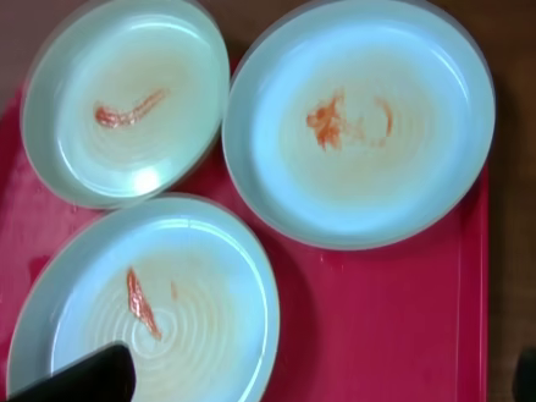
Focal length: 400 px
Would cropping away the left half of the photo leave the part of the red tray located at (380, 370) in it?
Yes.
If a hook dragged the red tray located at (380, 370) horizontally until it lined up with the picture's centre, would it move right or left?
Left.
